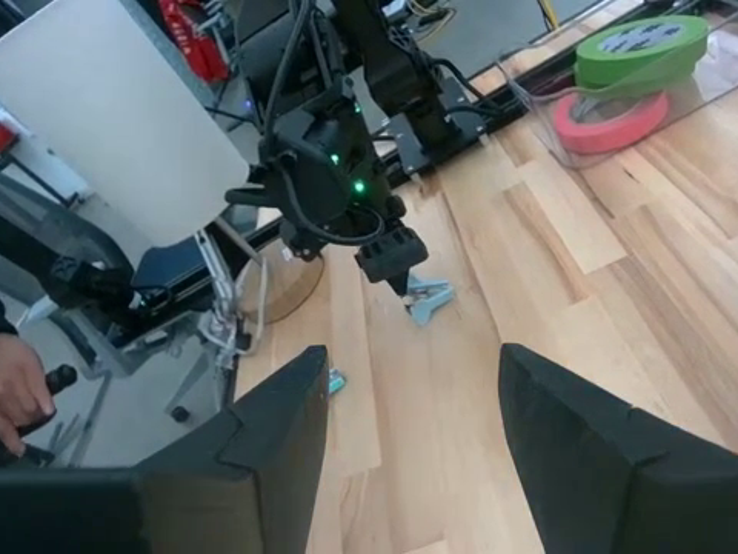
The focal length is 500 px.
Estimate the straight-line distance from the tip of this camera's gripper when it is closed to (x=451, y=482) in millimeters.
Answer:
332

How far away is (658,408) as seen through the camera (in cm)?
35.5

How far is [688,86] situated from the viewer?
0.509 meters

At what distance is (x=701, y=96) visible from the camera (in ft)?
1.688

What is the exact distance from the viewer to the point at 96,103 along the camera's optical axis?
1.576 ft

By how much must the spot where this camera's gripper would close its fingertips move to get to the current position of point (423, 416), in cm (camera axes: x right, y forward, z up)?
(3.9, 34.8, -10.9)

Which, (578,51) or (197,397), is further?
(197,397)

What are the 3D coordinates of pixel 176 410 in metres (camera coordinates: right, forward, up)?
(-0.833, 2.148, -0.575)

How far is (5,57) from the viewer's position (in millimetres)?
436

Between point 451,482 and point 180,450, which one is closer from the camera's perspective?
point 180,450

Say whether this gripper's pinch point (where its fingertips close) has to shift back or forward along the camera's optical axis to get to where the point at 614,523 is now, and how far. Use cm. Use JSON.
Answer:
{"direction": "back", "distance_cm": 4.5}

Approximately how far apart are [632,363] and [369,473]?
0.789 feet

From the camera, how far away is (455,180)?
0.670 metres

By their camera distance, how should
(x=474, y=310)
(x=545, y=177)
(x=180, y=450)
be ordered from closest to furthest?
(x=180, y=450) → (x=474, y=310) → (x=545, y=177)

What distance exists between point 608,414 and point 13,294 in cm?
183.5

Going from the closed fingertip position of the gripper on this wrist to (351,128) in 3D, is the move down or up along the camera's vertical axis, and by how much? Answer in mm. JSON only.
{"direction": "up", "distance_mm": 138}

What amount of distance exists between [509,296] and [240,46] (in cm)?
32.9

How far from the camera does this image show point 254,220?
91.8 centimetres

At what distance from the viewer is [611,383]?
38.4cm

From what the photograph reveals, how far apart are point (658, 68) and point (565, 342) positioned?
0.955 ft

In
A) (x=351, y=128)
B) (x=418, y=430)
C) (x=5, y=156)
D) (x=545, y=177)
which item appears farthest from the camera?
(x=5, y=156)

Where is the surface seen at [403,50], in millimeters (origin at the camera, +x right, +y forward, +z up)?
(42, 600, 273)

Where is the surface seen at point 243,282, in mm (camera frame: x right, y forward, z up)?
(-177, 706, -8)

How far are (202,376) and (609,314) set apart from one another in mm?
2089

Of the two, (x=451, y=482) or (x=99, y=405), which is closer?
(x=451, y=482)

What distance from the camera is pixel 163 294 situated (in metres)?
0.881

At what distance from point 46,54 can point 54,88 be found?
0.096ft
